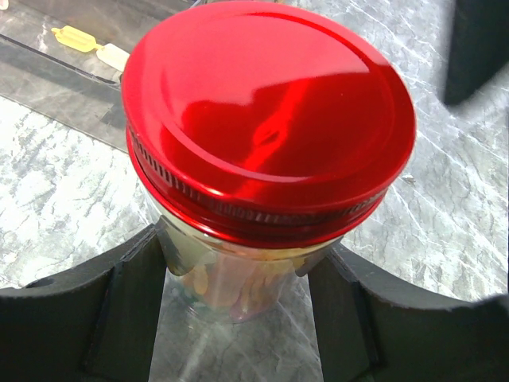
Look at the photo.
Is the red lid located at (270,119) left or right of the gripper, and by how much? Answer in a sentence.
The side offset from the fingertips to the red lid located at (270,119) works out to 1.0 cm to the right.
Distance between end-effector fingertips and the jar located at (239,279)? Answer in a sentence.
The straight-line distance between the gripper tips and the jar located at (239,279) is 6.5 cm.
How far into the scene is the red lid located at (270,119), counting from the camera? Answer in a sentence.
The scene depth at the red lid located at (270,119) is 6.1 cm.
